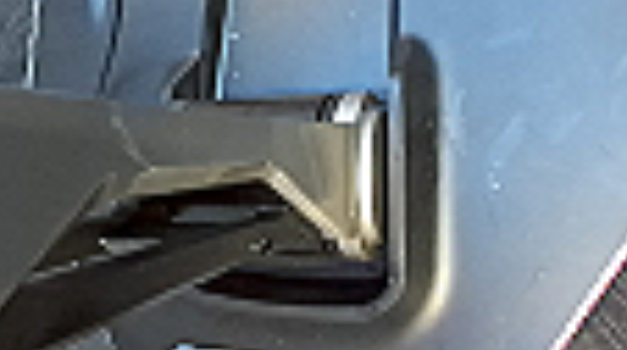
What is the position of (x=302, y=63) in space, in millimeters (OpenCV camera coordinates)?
(-11, -108, 466)

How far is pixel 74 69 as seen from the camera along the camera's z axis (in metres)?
0.54

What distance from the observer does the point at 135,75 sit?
505mm

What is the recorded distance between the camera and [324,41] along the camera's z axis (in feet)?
1.51

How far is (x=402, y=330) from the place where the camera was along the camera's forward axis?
39.1 centimetres

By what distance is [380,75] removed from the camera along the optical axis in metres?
0.43

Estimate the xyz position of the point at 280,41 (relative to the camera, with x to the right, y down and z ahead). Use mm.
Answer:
(-33, -133, 476)

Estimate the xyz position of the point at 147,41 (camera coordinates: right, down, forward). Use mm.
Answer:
(-175, -140, 504)

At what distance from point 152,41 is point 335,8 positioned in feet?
0.64

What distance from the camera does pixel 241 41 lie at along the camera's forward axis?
1.613 feet

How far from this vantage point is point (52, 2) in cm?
54.6

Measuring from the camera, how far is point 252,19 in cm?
48.9

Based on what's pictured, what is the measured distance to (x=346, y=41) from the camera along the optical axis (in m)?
0.45

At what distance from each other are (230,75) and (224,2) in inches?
3.02

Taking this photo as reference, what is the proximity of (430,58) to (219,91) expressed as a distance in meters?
0.21
